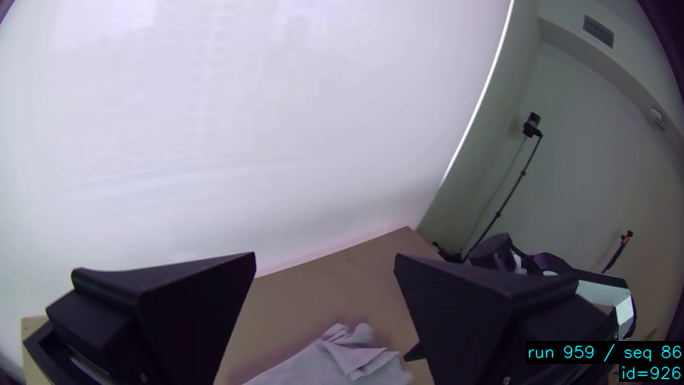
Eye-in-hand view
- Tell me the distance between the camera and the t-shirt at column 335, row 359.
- 39.4 centimetres
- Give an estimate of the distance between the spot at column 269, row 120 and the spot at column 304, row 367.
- 42.6 centimetres
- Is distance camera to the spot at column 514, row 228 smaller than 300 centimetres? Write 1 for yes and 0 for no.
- 1
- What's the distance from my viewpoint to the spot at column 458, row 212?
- 153.4 centimetres
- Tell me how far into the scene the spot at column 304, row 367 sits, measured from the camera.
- 36.0 centimetres
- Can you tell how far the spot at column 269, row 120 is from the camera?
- 36.3 centimetres
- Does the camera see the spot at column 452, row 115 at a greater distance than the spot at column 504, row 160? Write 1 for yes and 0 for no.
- 0
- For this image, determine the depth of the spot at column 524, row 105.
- 122.4 centimetres
